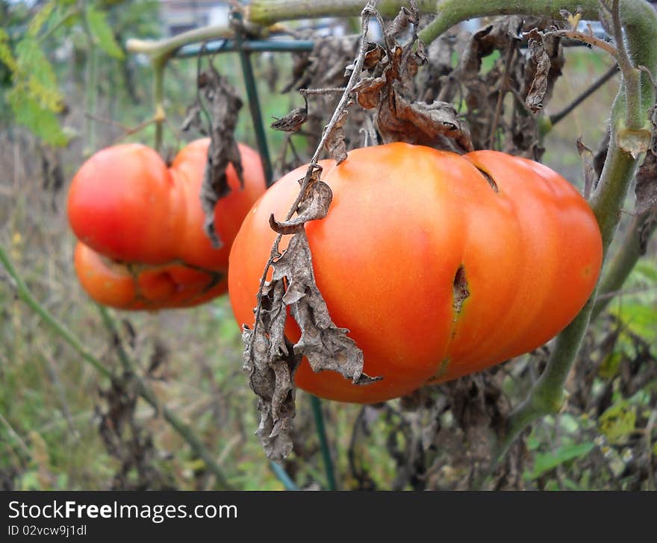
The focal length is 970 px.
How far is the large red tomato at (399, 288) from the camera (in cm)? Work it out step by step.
Endpoints: (235, 319), (589, 204)
Physical span ≈ 10.3 cm
Span in pixels = √((589 - 235)² + (319 - 204)²) = 372 px
Depth = focal length × physical span / span in pixels = 970 × 10.3 / 372 = 26.9 cm
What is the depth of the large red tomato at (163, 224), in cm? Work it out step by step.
Endpoints: (68, 190), (266, 190)
Physical span ≈ 9.0 cm
Span in pixels = 266 - 68 = 198 px
Depth = focal length × physical span / span in pixels = 970 × 9.0 / 198 = 44.1 cm
